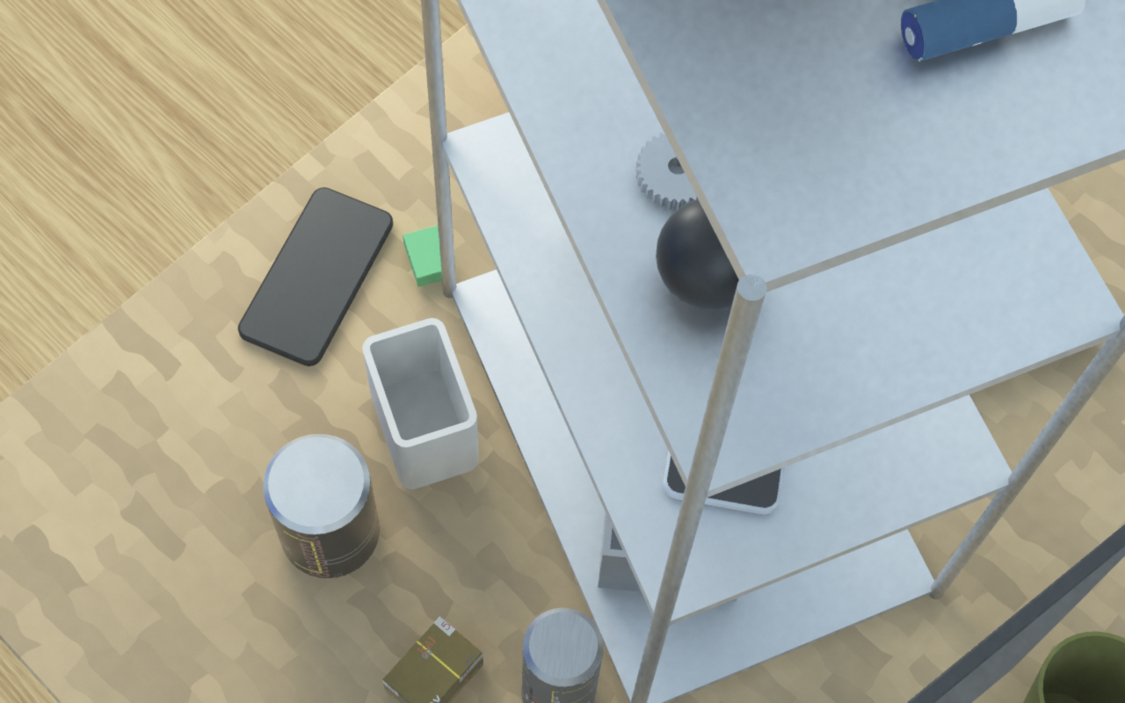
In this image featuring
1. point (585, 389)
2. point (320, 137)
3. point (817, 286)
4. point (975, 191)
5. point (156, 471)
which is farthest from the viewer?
point (320, 137)

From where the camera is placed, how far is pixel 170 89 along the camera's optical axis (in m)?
2.511

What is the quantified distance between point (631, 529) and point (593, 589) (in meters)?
0.230

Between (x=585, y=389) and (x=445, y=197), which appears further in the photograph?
(x=445, y=197)

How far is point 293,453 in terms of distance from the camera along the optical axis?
126.3cm

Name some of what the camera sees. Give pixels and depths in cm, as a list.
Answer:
- box (434, 667): 128.0 cm
- can (322, 505): 124.8 cm

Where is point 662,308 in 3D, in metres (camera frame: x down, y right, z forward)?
(-0.022, 0.051, 0.922)

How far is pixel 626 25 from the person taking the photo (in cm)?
72.0

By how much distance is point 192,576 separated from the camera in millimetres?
1339

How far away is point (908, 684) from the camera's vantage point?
1.319 meters

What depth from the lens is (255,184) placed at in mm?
2452

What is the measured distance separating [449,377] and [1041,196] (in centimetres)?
53.5

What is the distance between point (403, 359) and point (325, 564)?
6.63 inches

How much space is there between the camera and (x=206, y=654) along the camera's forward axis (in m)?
1.315

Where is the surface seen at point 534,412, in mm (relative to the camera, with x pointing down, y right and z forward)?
(47, -21, 1390)

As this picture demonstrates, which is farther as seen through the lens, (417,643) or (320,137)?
(320,137)

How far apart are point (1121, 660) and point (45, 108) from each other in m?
1.750

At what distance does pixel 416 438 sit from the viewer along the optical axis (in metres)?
1.295
